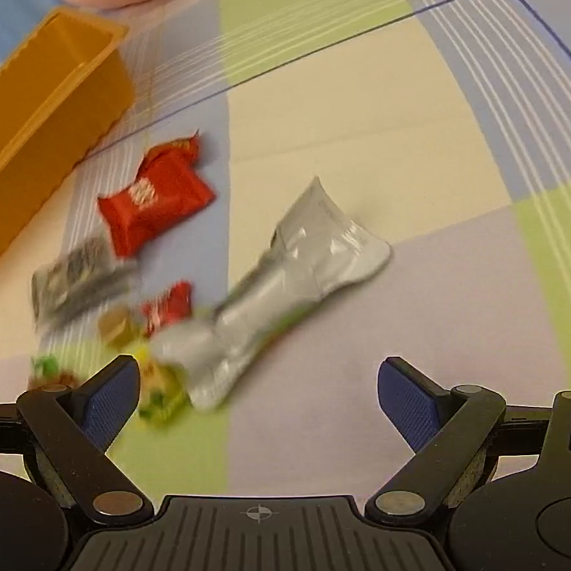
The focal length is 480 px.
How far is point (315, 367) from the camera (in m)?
0.205
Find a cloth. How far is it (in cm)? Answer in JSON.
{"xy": [529, 93], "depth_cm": 22.0}
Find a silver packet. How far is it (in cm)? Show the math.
Pixel: (318, 252)
Opposite edges: (184, 382), (351, 220)
Size in pixels = sqrt((351 - 184)^2 + (382 - 220)^2) = 233 px
Real size: about 10.7 cm
Distance = focal length * real size / size in pixels = 480 * 10.7 / 233 = 22.0 cm
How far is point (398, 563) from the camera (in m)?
0.046
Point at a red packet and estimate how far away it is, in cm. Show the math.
Pixel: (168, 191)
Opposite edges: (109, 229), (193, 172)
Size in pixels = sqrt((193 - 109)^2 + (229 - 172)^2) = 102 px
Real size: about 6.3 cm
Distance = focal length * real size / size in pixels = 480 * 6.3 / 102 = 29.6 cm
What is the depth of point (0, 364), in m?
0.312
